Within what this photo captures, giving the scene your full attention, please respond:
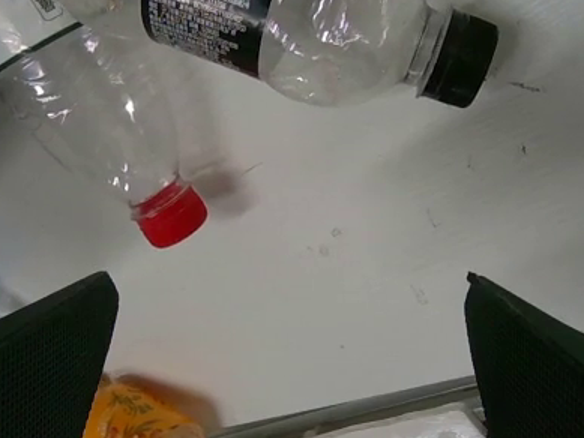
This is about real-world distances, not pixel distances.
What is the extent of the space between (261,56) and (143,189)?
11.0cm

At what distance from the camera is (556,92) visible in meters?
0.209

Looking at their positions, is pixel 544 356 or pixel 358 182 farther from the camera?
pixel 358 182

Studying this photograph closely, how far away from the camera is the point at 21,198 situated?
383 millimetres

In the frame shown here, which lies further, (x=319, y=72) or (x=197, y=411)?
(x=197, y=411)

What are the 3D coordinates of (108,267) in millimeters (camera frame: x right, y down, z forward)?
(-119, 32, 387)

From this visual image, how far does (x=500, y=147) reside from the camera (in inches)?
9.06

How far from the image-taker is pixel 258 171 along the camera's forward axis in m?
0.289

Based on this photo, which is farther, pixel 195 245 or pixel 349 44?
pixel 195 245

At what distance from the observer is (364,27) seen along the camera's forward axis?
0.179 m

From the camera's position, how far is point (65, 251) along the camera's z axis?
39.7cm

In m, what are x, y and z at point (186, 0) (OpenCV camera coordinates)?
(-0.032, -0.067, 0.181)

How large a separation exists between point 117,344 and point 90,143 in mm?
229

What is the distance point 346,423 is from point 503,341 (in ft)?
0.924

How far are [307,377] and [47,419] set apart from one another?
0.267m

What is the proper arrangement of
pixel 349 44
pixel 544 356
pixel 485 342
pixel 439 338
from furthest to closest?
1. pixel 439 338
2. pixel 349 44
3. pixel 485 342
4. pixel 544 356

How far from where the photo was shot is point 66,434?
0.403 feet

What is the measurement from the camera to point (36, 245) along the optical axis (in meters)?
0.407

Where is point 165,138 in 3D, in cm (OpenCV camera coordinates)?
(-5.7, -3.7, 27.0)

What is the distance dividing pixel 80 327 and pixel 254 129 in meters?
0.163

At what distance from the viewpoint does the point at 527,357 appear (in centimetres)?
10.3

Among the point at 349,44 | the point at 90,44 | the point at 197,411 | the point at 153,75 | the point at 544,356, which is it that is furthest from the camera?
the point at 197,411

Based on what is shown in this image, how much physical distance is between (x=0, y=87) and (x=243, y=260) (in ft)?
0.488
